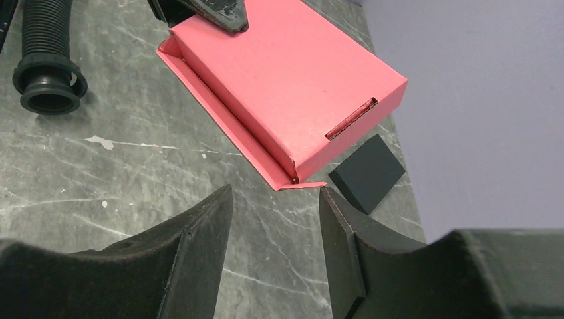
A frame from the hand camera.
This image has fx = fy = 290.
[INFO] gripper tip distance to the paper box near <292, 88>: 5.8 cm
